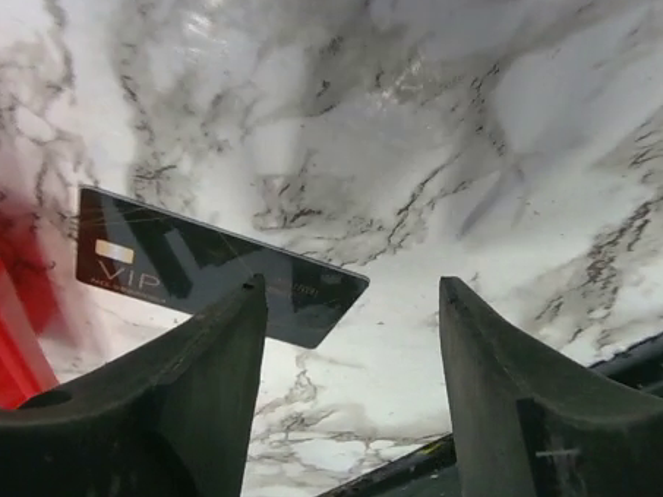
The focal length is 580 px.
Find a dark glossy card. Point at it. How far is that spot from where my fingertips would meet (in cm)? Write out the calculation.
Where the fingertips would meet: at (352, 290), depth ≈ 14.9 cm
Dark glossy card: at (144, 253), depth ≈ 17.5 cm
Ahead = object depth - fingertip depth = 17.5 - 14.9 = 2.6 cm
Right of the fingertips ≈ -6.5 cm
Down from the fingertips ≈ -0.8 cm
Distance = √(ahead² + right² + down²) = √(2.6² + (-6.5)² + (-0.8)²) = 7.0 cm
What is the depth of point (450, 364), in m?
0.129
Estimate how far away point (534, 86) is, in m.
0.115
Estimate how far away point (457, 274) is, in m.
0.167
